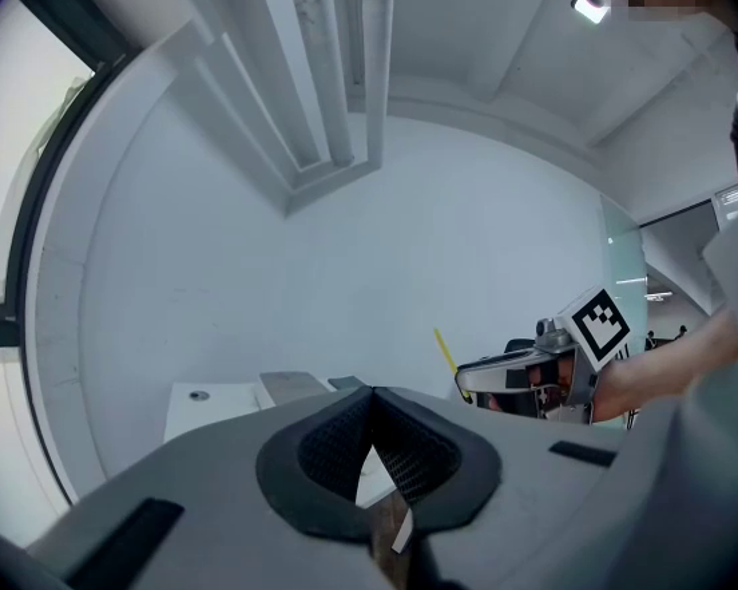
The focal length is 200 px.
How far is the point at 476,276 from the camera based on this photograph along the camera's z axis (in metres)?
1.087

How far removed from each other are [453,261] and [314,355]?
952 mm

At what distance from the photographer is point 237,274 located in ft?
2.711

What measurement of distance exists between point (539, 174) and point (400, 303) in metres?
1.491

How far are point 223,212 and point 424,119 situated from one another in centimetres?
168.9

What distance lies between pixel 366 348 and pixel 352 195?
908 millimetres

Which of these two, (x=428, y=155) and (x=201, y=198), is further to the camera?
(x=428, y=155)

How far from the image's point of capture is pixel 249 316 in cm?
96.1

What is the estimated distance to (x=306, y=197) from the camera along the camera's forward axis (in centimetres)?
116.7

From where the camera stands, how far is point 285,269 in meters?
1.134

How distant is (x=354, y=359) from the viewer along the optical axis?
42.43 inches

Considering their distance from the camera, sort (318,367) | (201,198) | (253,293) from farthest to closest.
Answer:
(318,367) → (253,293) → (201,198)

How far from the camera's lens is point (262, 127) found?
72.3 cm

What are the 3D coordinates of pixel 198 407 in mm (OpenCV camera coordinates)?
(-494, 331, 442)

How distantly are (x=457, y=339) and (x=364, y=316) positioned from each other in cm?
54.0

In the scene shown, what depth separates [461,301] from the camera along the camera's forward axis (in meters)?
1.080

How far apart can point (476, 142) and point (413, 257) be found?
106.1 centimetres

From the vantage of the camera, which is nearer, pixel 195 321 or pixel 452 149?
pixel 195 321

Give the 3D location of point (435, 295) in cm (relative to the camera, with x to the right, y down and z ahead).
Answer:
(36.8, 0.1, 108.9)

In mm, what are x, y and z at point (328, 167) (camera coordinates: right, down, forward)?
(-270, -836, 1178)

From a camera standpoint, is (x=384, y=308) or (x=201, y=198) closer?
(x=201, y=198)

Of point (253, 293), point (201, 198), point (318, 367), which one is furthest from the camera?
point (318, 367)

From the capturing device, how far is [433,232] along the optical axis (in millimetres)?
1117
